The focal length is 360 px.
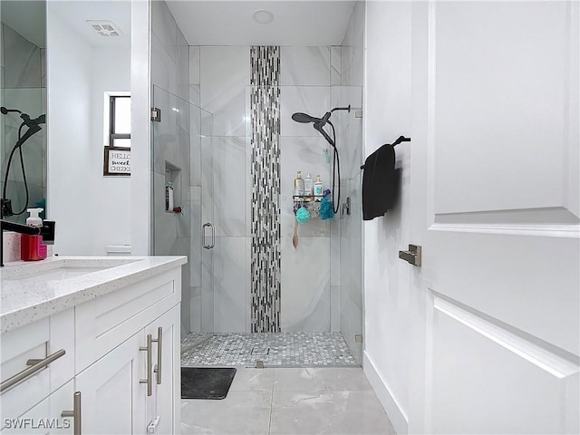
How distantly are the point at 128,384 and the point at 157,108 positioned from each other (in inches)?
76.2

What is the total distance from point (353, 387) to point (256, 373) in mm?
642

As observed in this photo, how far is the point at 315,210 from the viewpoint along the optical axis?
3230mm

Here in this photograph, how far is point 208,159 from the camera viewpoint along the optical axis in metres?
3.22

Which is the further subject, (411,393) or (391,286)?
(391,286)

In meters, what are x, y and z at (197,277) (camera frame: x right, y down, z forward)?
(-0.81, 0.53, 3.15)

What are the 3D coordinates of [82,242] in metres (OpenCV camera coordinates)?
(-1.64, 0.20, 2.83)

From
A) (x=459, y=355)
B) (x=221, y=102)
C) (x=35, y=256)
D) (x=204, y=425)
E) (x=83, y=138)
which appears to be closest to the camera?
(x=459, y=355)

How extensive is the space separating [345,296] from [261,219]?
1.01 metres

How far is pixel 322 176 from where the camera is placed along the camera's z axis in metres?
3.28

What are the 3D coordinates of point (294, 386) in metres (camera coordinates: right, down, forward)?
(0.03, 1.04, 2.21)

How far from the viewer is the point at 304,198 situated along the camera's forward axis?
3.21 metres

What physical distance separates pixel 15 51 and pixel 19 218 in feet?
2.16

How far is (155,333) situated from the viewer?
1237mm

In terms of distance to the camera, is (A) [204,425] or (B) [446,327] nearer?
(B) [446,327]

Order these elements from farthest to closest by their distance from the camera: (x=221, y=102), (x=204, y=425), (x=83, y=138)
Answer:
(x=221, y=102) → (x=83, y=138) → (x=204, y=425)

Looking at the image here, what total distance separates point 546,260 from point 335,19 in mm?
2825

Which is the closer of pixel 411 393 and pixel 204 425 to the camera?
pixel 411 393

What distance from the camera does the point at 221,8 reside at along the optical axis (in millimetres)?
2717

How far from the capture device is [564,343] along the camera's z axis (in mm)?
514

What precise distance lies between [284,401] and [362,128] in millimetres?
1776

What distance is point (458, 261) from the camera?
814 millimetres

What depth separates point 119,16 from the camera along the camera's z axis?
266cm
